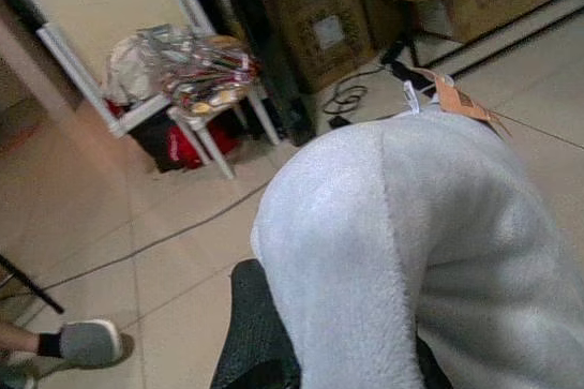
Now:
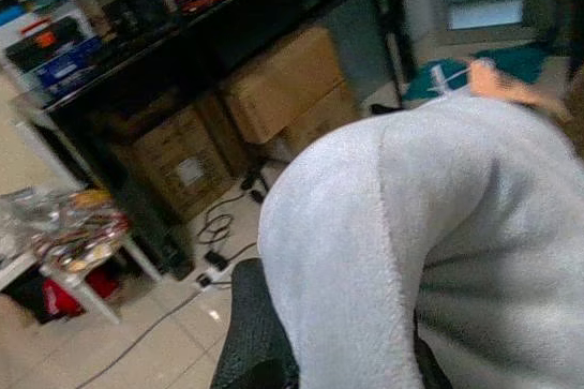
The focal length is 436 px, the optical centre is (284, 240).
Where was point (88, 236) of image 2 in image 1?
[216, 78]
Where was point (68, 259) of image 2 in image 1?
[194, 100]
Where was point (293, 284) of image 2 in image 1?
moved
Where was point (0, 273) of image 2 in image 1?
[133, 112]
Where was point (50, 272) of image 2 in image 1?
[177, 115]
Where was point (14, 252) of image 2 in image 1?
[147, 94]
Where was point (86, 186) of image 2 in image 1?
[221, 32]
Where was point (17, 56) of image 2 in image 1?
out of view
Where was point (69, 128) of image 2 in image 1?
out of view
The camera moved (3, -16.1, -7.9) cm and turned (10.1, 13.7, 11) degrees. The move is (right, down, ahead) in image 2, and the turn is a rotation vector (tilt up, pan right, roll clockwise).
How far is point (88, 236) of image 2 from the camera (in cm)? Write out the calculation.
Same point in image 1: (216, 78)
Lens distortion: small
Corrected for the turn = (216, 78) rotated by (-10.1, -13.7, -11) degrees = (85, 178)
Parallax in y = 178 - 236 = -58 px
Pixels from centre = 178 - 240 = -62 px
Depth = (focal length · move down - pixels from centre · move ahead) / parallax = (436 · (-16.1) - (-62) · (-7.9)) / (-58) = (-7019.6 - 489.8) / (-58) = -7509.4 / (-58) = 129.5 cm
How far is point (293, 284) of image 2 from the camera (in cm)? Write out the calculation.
Same point in image 1: it moved, so can't triangulate
Depth ≈ 6.8 cm
